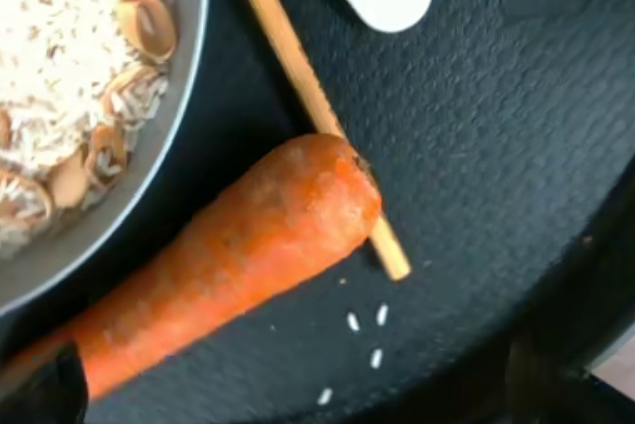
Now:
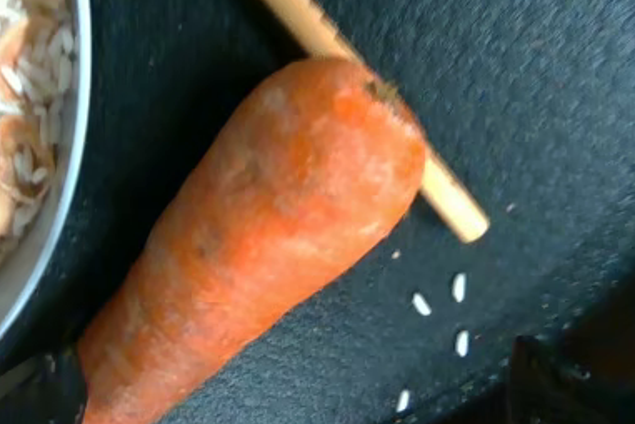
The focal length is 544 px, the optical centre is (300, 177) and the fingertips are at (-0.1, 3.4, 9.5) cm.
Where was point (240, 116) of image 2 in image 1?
[271, 159]
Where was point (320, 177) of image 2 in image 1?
[318, 207]
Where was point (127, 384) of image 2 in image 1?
[145, 329]
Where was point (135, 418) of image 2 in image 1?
[142, 357]
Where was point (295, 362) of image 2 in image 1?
[250, 350]
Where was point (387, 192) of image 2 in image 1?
[354, 226]
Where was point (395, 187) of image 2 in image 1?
[360, 223]
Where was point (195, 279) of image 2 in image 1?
[219, 260]
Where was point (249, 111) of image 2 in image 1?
[278, 157]
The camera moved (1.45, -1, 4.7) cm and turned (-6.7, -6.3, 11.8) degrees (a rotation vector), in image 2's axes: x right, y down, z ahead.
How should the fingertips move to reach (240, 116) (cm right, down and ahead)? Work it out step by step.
In image 1: (271, 159)
Lens distortion: small
Corrected for the turn = (271, 159) rotated by (6.7, 6.3, -11.8) degrees = (321, 95)
Disparity in x = 321 - 240 = 81 px
Pixels from centre = 321 - 300 = 21 px
Depth = (focal length * move right - pixels from centre * move ahead) / disparity = (544 * 1.45 - 21 * 4.7) / 81 = (788.8 - 98.7) / 81 = 690.1 / 81 = 8.5 cm
Right of the camera = (x - centre x) * depth / focal length = (240 - 300) * 8.5 / 544 = -0.9 cm
Down from the camera = (y - centre y) * depth / focal length = (116 - 177) * 8.5 / 544 = -1.0 cm
Offset = (right, down, depth) - fingertips = (-0.9, -1.0, 8.5) - (-0.1, 3.4, 9.5) = (-0.8, -4.4, -1.0) cm
Would closing now pinch that exact spot? no
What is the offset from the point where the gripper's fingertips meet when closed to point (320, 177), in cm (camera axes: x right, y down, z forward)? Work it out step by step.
In image 1: (318, 207)
Lens distortion: small
Corrected for the turn = (318, 207) rotated by (6.7, 6.3, -11.8) degrees = (377, 133)
Disparity in x = 377 - 320 = 57 px
Pixels from centre = 377 - 300 = 77 px
Depth = (focal length * move right - pixels from centre * move ahead) / disparity = (544 * 1.45 - 77 * 4.7) / 57 = (788.8 - 361.9) / 57 = 426.9 / 57 = 7.5 cm
Right of the camera = (x - centre x) * depth / focal length = (320 - 300) * 7.5 / 544 = 0.3 cm
Down from the camera = (y - centre y) * depth / focal length = (177 - 177) * 7.5 / 544 = 0.0 cm
Offset = (right, down, depth) - fingertips = (0.3, 0.0, 7.5) - (-0.1, 3.4, 9.5) = (0.4, -3.4, -2.0) cm
Would closing now pinch that exact spot? no
